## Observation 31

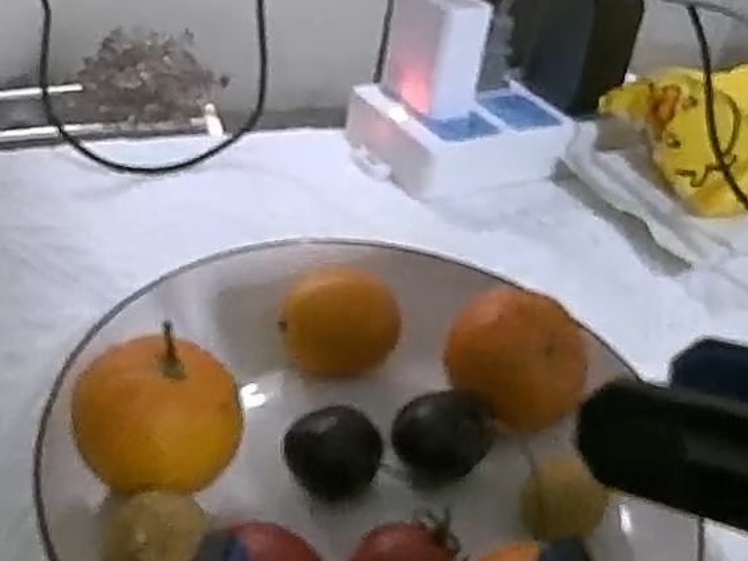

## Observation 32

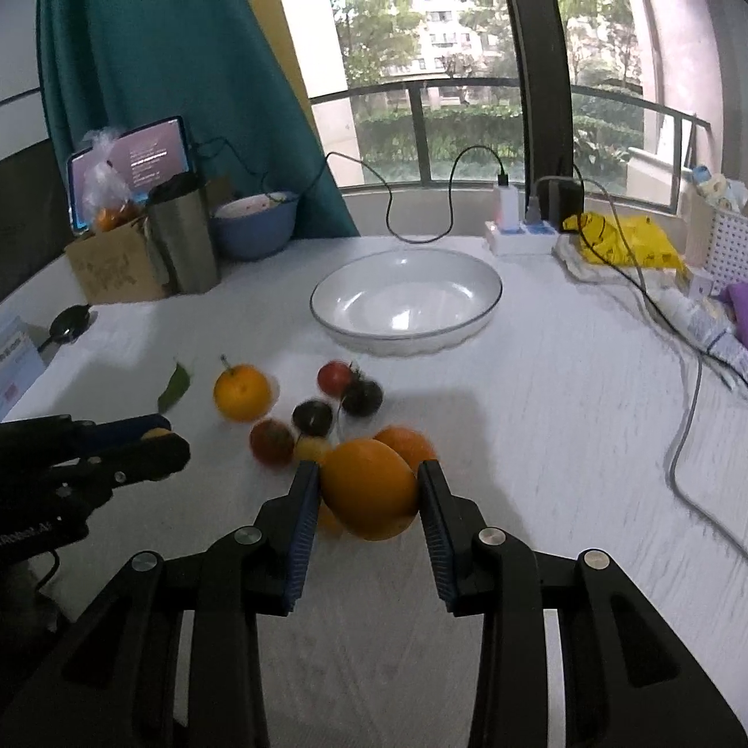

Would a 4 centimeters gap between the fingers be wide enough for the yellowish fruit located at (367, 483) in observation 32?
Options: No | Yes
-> Yes
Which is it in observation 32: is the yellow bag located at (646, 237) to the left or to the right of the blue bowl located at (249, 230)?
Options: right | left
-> right
